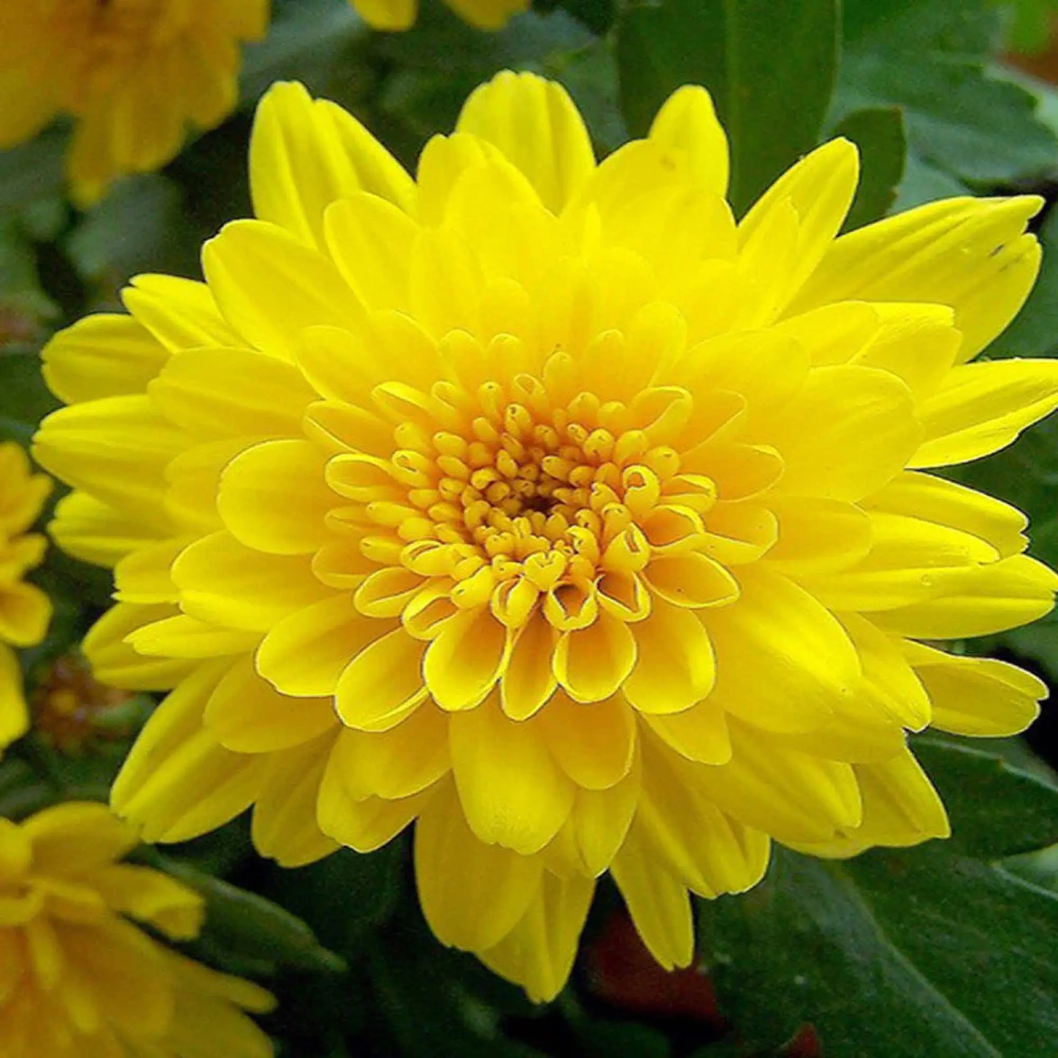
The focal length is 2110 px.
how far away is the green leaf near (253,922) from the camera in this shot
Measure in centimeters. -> 14.8 cm.
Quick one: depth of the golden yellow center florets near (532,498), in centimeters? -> 12.8 cm.
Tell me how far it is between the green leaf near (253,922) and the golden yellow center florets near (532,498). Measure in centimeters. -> 4.0 cm.
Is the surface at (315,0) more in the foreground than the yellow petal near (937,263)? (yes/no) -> No.
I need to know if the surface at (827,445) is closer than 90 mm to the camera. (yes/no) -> No.
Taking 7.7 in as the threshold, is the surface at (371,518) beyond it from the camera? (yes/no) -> No.
